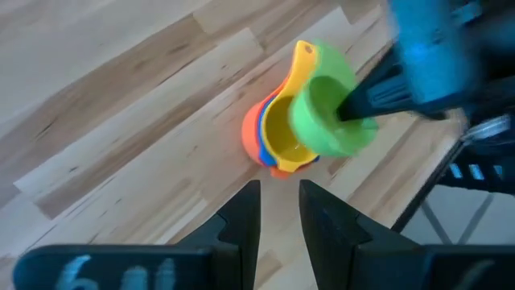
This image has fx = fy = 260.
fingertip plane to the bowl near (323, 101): 4.9in
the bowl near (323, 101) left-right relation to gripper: right
